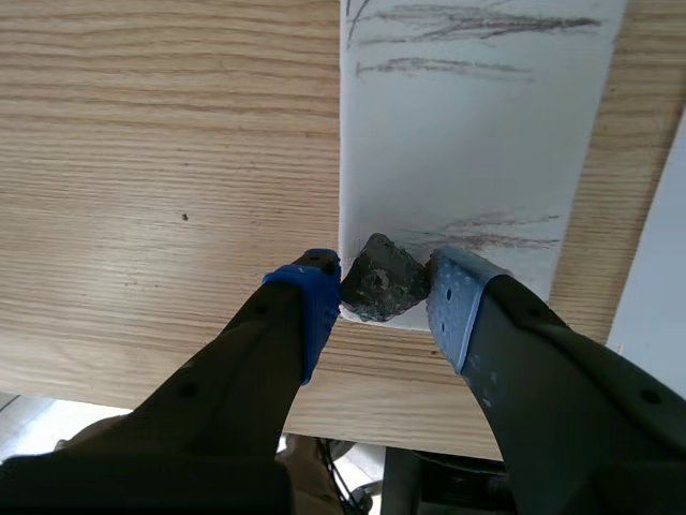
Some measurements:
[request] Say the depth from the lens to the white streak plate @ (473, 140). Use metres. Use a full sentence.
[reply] Relative to the camera, the white streak plate @ (473, 140) sits at a depth of 0.103 m.
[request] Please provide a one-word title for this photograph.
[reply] Mineralogy
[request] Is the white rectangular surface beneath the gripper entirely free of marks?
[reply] No, it bears streaks.
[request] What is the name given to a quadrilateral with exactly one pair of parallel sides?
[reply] A trapezoid (or trapezium)
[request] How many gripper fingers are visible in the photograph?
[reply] Two fingers
